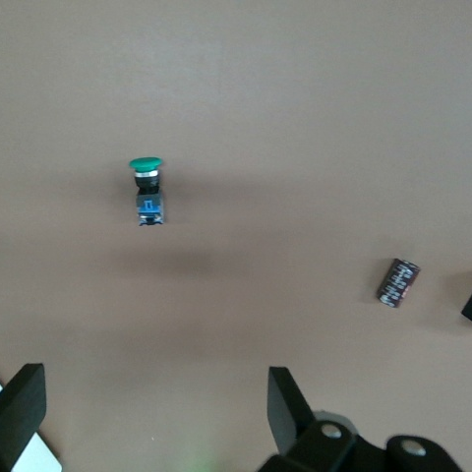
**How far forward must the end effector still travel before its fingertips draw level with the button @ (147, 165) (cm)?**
29.2 centimetres.

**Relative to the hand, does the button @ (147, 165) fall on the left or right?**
Left.

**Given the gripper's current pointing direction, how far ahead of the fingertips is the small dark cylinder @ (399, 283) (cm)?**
33.2 centimetres.

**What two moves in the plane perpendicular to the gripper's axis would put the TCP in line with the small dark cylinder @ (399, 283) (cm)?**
29.8 centimetres right, 4.0 centimetres down.

